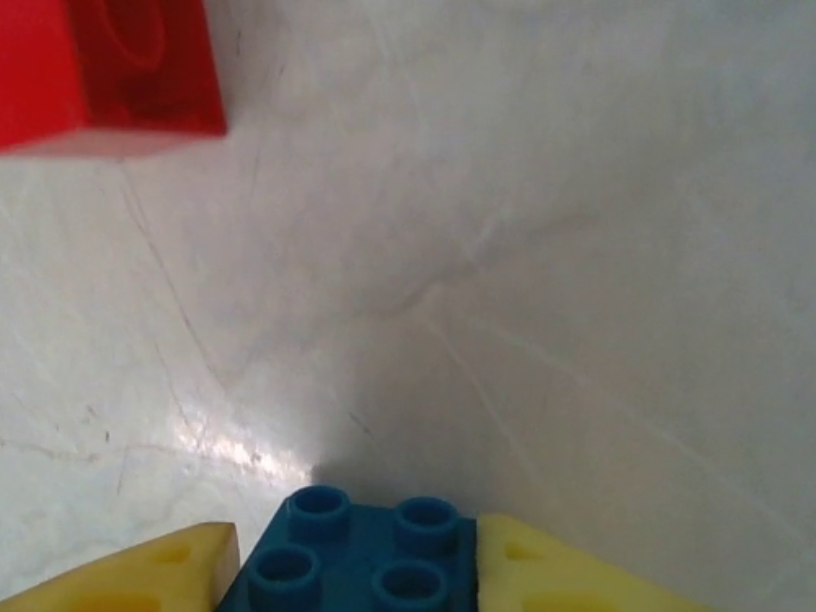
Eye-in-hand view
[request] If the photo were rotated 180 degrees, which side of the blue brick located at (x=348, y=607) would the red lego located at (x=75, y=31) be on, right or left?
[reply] right
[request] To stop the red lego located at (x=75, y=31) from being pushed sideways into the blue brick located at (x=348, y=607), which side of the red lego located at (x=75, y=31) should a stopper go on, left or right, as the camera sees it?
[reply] right
